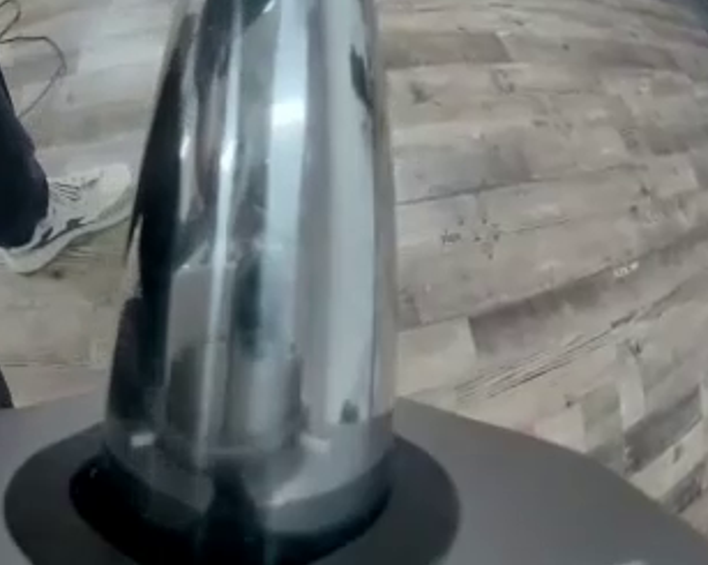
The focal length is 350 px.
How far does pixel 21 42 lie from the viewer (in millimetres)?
434

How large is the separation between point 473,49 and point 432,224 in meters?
0.453

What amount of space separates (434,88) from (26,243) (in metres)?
0.799

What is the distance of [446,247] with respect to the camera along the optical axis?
589 mm

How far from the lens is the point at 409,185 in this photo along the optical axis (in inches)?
23.39

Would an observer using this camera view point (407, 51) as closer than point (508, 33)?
Yes

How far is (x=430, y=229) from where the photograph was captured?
0.588 m

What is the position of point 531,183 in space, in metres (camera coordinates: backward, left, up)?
(-0.653, -0.345, 0.172)

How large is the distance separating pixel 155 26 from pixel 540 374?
992 mm

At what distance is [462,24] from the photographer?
0.705 m

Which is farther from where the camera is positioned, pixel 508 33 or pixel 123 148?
pixel 508 33

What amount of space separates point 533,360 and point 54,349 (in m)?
0.757

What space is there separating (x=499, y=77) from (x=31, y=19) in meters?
1.148

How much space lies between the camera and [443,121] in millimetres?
636

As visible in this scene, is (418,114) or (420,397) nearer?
(420,397)

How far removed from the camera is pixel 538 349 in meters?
0.596

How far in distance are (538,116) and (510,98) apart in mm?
72

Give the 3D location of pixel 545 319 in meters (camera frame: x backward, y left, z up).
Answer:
(-0.608, -0.325, -0.070)

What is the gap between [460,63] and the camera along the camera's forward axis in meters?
0.676

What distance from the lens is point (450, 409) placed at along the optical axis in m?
0.549

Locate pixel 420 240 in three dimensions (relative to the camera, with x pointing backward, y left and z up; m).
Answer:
(-0.582, -0.109, 0.065)
